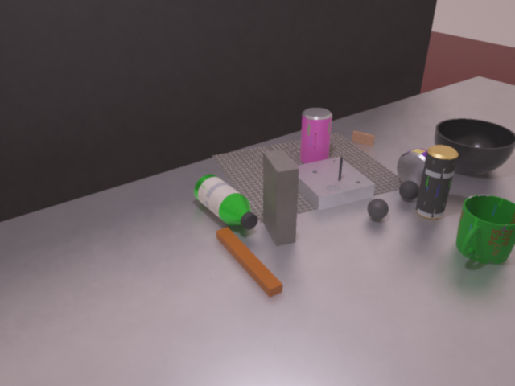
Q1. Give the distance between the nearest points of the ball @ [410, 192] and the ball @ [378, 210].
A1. 6.5 centimeters.

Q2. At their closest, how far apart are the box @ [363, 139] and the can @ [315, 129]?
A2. 12.1 centimeters.

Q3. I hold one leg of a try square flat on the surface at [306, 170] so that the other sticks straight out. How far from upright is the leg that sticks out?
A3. 0°.

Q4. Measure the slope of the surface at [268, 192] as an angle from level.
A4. 90°.

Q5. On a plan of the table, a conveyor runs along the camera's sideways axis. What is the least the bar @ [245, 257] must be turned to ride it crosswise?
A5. 31°.

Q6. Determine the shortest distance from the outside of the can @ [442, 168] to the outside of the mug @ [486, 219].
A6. 5.4 centimeters.

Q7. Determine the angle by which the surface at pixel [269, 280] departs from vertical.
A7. 90°.

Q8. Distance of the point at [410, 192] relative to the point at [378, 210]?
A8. 10.4 centimeters.

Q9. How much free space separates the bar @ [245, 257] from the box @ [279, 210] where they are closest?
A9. 5.4 centimeters.

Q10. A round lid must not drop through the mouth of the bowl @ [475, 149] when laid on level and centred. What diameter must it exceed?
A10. 15.9 centimeters.

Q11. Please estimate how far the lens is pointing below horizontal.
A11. 31°.

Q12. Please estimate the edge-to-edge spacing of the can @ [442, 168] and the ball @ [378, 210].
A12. 6.2 centimeters.

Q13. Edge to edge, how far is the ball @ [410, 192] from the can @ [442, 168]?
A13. 1.1 centimeters.

